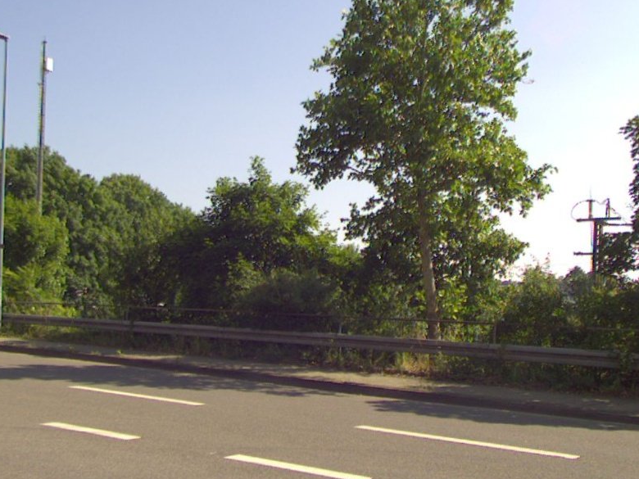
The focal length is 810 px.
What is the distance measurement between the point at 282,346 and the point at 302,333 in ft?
2.65

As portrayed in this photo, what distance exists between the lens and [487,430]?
10.8 metres

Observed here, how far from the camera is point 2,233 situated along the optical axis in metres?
27.7

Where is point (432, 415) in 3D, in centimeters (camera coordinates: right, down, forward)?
(169, 255, 1223)

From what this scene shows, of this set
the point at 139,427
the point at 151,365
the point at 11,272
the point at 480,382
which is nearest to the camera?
the point at 139,427

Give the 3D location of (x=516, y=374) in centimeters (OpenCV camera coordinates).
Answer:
(394, 262, 1648)

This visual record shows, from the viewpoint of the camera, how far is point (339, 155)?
20.0 metres

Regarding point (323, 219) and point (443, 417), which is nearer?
point (443, 417)

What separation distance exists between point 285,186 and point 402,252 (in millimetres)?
4080

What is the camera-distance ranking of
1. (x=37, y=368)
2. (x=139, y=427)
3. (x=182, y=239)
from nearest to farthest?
(x=139, y=427) → (x=37, y=368) → (x=182, y=239)

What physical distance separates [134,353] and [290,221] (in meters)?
5.82

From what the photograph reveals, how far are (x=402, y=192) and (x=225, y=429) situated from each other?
11.1m

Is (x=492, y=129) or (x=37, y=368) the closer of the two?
(x=37, y=368)

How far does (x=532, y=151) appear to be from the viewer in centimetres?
1803

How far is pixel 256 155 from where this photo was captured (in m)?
24.4

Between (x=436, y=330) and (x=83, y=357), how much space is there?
30.7 feet

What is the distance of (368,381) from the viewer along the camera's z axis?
53.0ft

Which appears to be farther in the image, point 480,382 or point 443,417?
point 480,382

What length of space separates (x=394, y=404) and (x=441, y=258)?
9.95 meters

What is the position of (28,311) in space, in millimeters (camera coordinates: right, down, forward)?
(-10037, 2382, 27341)

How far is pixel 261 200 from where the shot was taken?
23.2m

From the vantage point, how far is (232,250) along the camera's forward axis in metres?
22.9

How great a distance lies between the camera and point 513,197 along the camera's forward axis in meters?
20.4
